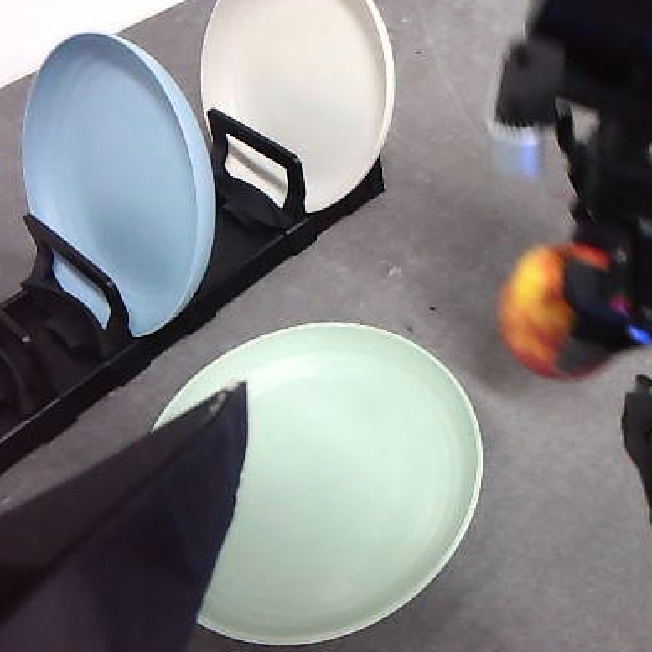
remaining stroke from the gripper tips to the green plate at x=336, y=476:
27.4 cm.
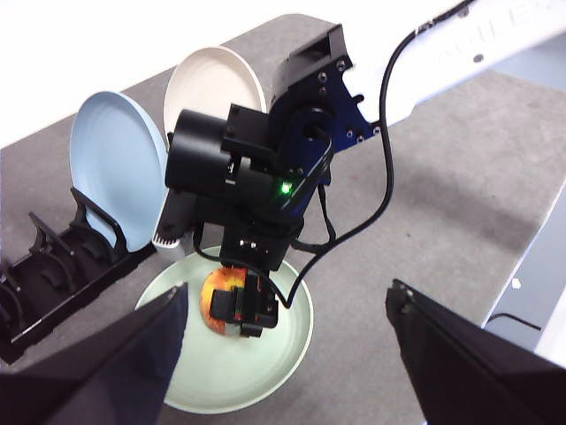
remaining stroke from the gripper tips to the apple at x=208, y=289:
27.2 cm.
